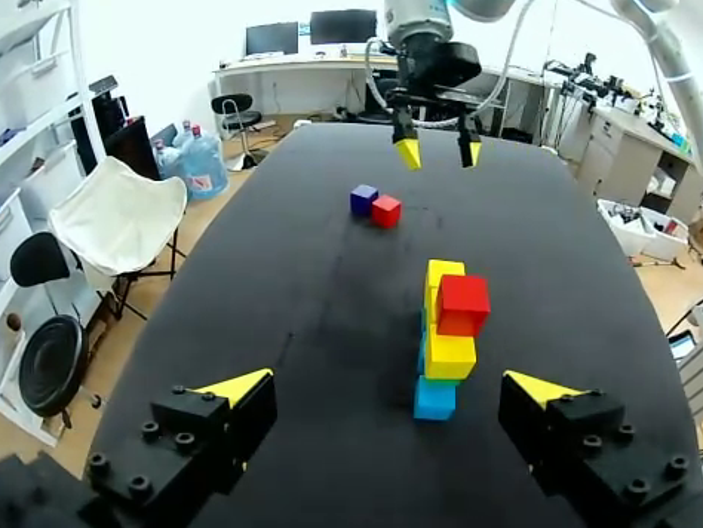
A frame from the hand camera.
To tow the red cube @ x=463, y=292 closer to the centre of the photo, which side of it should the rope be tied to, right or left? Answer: left
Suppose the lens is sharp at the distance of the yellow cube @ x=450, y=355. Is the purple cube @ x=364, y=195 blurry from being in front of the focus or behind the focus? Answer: behind the focus
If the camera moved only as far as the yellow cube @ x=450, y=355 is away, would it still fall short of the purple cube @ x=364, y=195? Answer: yes
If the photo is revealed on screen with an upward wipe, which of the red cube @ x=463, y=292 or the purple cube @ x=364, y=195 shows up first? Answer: the red cube
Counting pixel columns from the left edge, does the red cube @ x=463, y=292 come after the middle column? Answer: yes
